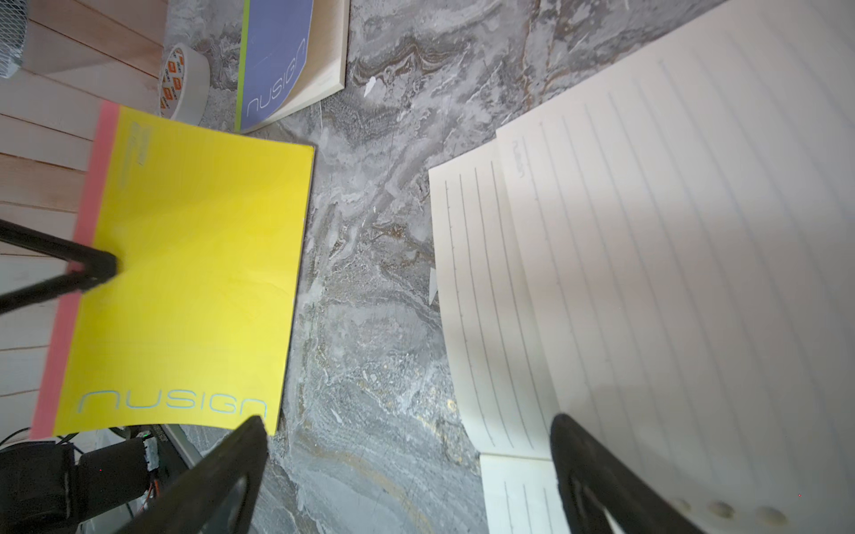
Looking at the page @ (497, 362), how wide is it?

1.8 inches

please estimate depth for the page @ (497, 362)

5.6 inches

